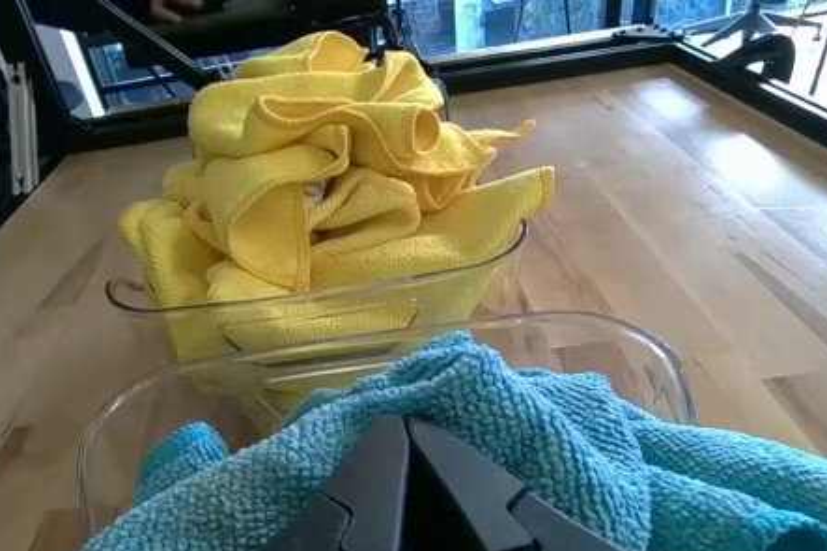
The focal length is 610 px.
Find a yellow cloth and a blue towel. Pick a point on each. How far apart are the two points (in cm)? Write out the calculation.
Yellow cloth: at (327, 198), depth ≈ 26.9 cm
Blue towel: at (687, 492), depth ≈ 10.9 cm
Difference in the image plane ≈ 11.5 cm
Depth difference = 26.9 − 10.9 = 16.0 cm
Straight-line distance = √(difference in the image plane² + depth difference²) = √(11.5² + 16.0²) = 19.7 cm
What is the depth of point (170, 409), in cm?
33.6
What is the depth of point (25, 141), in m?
0.667
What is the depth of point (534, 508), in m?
0.069
